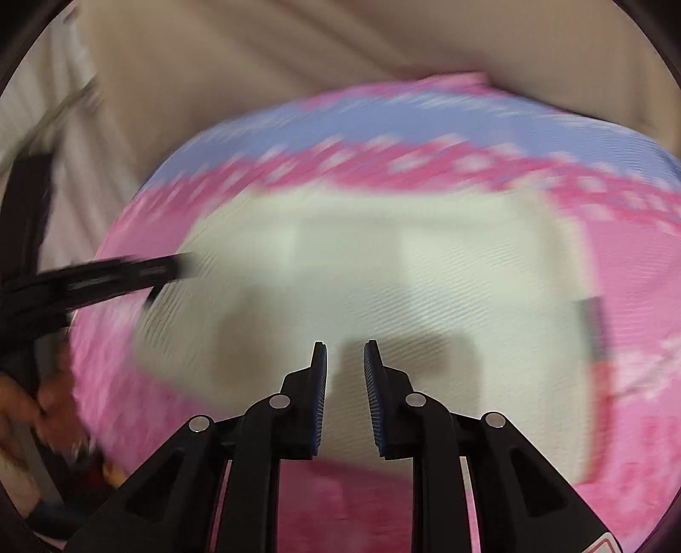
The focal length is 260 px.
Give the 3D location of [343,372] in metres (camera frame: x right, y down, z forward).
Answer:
(0.002, 0.059, 0.174)

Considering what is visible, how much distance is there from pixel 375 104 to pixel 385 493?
1.773 feet

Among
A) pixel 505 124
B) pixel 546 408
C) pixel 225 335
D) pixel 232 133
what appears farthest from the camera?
pixel 232 133

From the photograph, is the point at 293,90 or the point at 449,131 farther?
the point at 293,90

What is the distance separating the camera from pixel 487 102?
34.0 centimetres

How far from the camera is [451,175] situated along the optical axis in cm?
27.3

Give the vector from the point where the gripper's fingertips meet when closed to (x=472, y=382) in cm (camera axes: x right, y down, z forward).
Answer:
(8.8, 2.9, 2.7)

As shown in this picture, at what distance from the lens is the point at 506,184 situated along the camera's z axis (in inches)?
9.67

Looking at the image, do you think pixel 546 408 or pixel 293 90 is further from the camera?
pixel 293 90

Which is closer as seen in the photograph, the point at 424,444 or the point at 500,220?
the point at 424,444

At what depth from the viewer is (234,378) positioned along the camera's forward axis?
0.191 metres

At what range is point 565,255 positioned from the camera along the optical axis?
7.19 inches

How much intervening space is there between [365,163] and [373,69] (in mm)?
353

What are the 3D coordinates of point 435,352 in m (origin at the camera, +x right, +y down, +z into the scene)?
(0.066, 0.045, 0.172)

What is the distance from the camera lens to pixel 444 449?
0.185ft

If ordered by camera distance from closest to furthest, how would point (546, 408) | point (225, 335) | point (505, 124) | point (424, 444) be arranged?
1. point (424, 444)
2. point (546, 408)
3. point (225, 335)
4. point (505, 124)

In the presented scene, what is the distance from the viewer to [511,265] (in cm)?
19.2

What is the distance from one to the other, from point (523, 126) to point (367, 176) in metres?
0.290

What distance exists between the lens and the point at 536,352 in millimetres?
153

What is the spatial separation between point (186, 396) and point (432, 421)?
9.00 inches

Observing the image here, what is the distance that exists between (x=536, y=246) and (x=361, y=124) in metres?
0.332

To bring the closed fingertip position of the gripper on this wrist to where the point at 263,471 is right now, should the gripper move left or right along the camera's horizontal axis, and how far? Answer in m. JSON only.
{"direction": "left", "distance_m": 0.020}

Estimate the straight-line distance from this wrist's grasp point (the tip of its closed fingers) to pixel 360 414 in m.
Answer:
0.053

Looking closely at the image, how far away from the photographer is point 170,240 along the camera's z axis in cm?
34.8

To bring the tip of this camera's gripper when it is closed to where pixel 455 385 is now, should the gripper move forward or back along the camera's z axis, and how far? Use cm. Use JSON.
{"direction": "forward", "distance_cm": 2.8}

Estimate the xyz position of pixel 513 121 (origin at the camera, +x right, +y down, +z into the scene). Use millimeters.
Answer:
(283, -269, 300)

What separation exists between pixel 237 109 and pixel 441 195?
2.036 feet
